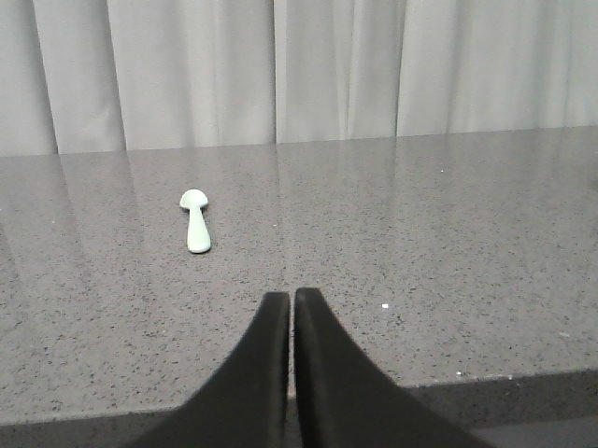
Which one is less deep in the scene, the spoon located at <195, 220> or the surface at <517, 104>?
Going with the spoon located at <195, 220>.

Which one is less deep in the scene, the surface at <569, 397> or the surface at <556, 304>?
Going with the surface at <569, 397>.

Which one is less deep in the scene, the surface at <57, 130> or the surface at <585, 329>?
Going with the surface at <585, 329>.

